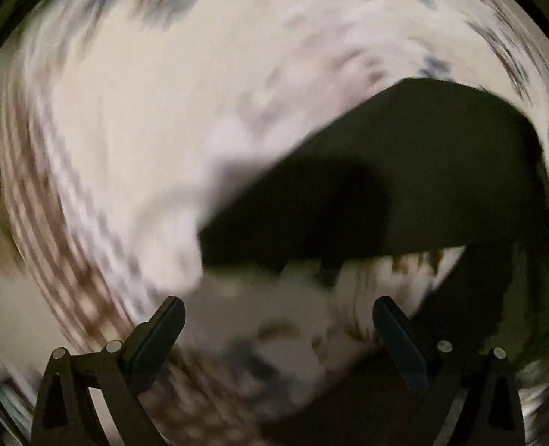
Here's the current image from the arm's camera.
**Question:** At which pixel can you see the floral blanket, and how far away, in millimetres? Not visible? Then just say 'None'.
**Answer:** (134, 134), 129 millimeters

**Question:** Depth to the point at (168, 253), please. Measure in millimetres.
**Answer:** 135 millimeters.

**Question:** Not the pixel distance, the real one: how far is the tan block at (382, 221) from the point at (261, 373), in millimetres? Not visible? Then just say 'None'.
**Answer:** None

